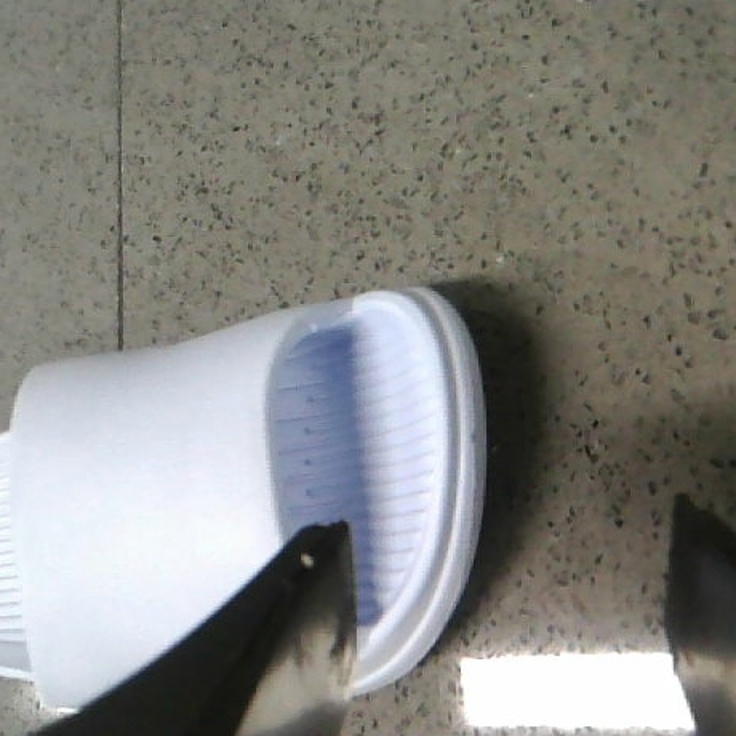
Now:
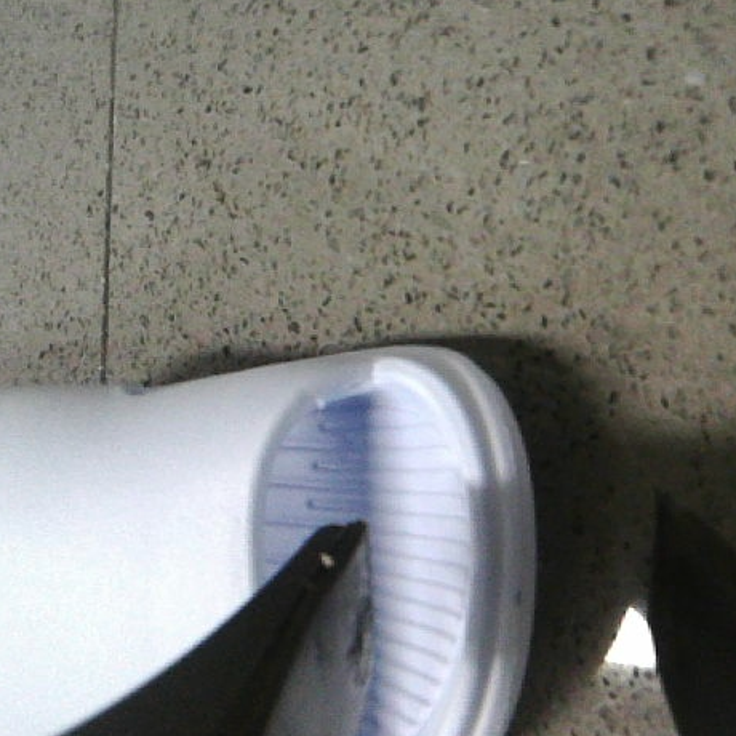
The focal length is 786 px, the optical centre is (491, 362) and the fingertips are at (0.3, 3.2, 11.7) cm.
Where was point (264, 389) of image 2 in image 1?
[263, 326]
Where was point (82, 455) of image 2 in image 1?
[114, 402]
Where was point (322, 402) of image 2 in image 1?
[314, 326]
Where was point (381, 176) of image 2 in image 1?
[349, 178]
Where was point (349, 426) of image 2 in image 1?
[335, 361]
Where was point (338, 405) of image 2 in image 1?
[326, 338]
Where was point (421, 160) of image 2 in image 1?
[380, 161]
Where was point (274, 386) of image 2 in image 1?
[272, 321]
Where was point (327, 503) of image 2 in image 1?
[321, 427]
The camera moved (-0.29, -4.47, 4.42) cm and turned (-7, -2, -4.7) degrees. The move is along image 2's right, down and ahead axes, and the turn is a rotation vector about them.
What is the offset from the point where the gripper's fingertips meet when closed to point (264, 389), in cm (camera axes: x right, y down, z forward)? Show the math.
In image 1: (263, 326)
Lens distortion: small
Corrected for the turn = (263, 326) rotated by (7, 2, 4.7) degrees = (297, 212)
Parallax in y = 212 - 389 = -177 px
Pixels from centre = 212 - 362 = -150 px
Depth = (focal length * move down - pixels from centre * move ahead) / parallax = (786 * (-4.47) - (-150) * 4.42) / (-177) = (-3513.42 - (-663)) / (-177) = -2850.42 / (-177) = 16.1 cm
Right of the camera = (x - centre x) * depth / focal length = (264 - 491) * 16.1 / 786 = -4.6 cm
Down from the camera = (y - centre y) * depth / focal length = (389 - 362) * 16.1 / 786 = 0.6 cm
Offset = (right, down, depth) - fingertips = (-4.6, 0.6, 16.1) - (0.3, 3.2, 11.7) = (-4.9, -2.6, 4.4) cm
If I closed now, would that point be between the fingertips? no
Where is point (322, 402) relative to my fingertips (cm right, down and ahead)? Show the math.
In image 1: (314, 326)
Lens distortion: small
Corrected for the turn = (314, 326) rotated by (7, 2, 4.7) degrees = (348, 216)
Parallax in y = 216 - 402 = -186 px
Pixels from centre = 216 - 362 = -146 px
Depth = (focal length * move down - pixels from centre * move ahead) / parallax = (786 * (-4.47) - (-146) * 4.42) / (-186) = (-3513.42 - (-645.32)) / (-186) = -2868.1 / (-186) = 15.4 cm
Right of the camera = (x - centre x) * depth / focal length = (322 - 491) * 15.4 / 786 = -3.3 cm
Down from the camera = (y - centre y) * depth / focal length = (402 - 362) * 15.4 / 786 = 0.8 cm
Offset = (right, down, depth) - fingertips = (-3.3, 0.8, 15.4) - (0.3, 3.2, 11.7) = (-3.6, -2.4, 3.7) cm
If I closed now, would that point be between the fingertips? no
